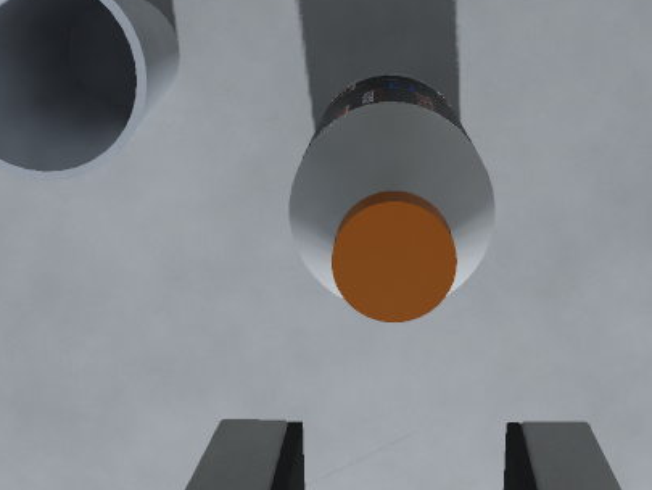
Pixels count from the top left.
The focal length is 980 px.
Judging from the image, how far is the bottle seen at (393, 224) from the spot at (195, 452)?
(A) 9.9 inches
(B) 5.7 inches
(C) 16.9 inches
(A) 9.9 inches
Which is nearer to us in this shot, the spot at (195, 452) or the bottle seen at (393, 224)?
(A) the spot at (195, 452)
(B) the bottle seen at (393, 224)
(B) the bottle seen at (393, 224)
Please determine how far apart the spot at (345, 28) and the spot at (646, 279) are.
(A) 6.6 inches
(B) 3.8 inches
(A) 6.6 inches
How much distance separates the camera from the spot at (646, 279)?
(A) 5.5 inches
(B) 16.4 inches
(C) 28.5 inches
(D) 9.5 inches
(B) 16.4 inches
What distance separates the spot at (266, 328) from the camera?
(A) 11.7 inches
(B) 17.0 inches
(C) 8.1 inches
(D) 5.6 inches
(B) 17.0 inches
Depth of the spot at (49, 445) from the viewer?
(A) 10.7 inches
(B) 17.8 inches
(B) 17.8 inches
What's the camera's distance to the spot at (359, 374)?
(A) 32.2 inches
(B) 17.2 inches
(B) 17.2 inches
